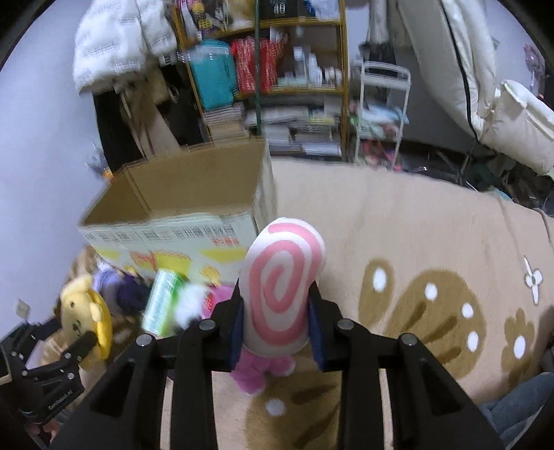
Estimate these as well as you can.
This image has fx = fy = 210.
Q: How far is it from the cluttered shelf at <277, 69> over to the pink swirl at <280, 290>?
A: 984 millimetres
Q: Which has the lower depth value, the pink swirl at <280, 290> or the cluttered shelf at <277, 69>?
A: the pink swirl
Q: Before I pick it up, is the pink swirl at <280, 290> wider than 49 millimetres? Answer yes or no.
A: no
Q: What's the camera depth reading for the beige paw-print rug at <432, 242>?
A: 256 millimetres
